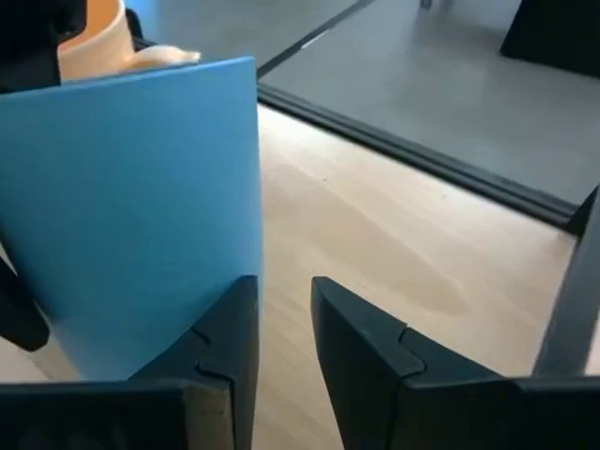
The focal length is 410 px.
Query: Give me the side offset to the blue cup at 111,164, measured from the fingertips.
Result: left by 4 cm
